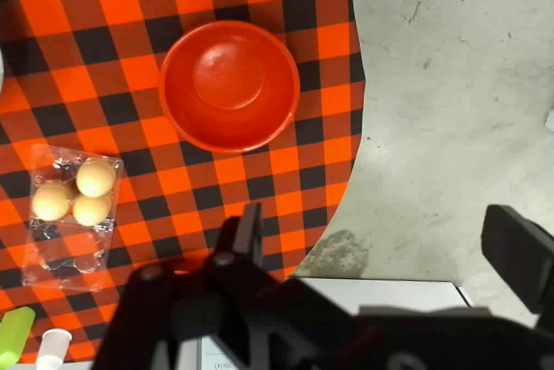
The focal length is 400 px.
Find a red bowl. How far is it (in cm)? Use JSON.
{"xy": [230, 77], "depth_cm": 50.8}
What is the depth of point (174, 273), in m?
0.109
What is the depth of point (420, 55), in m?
1.248
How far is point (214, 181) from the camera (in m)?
0.585
